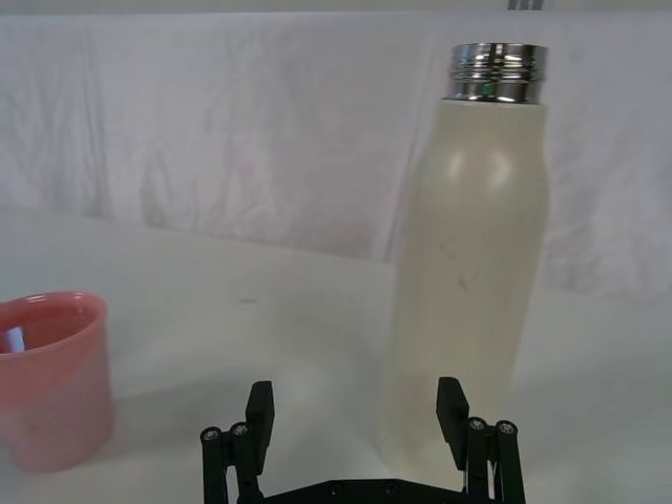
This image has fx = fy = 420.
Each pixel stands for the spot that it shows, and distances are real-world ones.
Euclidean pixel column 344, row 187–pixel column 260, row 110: 6 in
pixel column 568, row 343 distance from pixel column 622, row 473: 6 in
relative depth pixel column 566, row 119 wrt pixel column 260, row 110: -4 in
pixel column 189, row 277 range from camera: 19 in
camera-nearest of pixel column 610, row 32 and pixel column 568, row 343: pixel column 568, row 343
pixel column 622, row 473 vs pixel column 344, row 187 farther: pixel column 344, row 187
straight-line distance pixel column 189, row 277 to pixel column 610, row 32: 22 in
